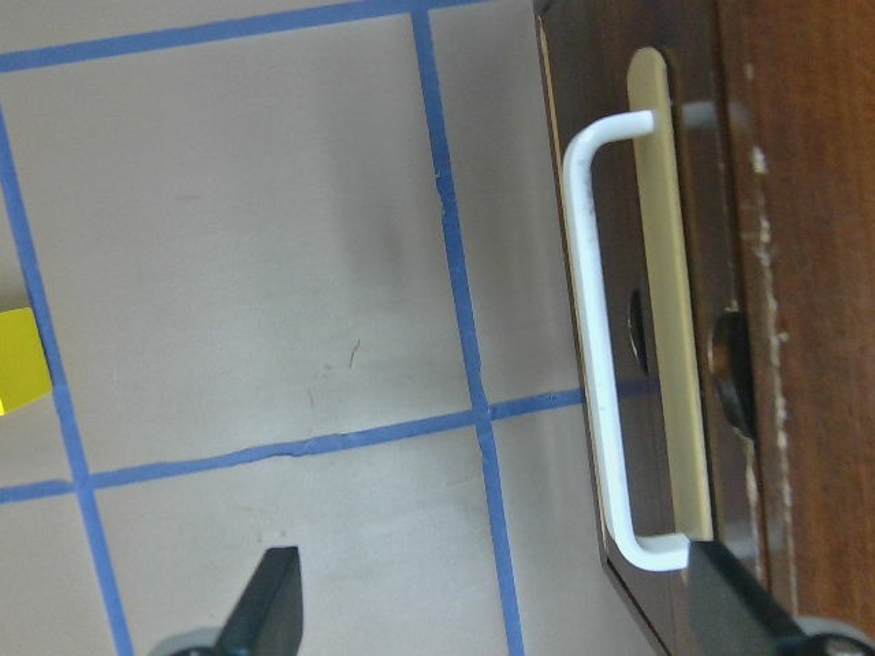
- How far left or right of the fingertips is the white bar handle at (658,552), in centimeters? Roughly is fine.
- right by 7 centimeters
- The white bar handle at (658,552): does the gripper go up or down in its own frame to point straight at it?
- down
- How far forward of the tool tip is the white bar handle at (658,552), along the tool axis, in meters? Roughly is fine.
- about 0.07 meters
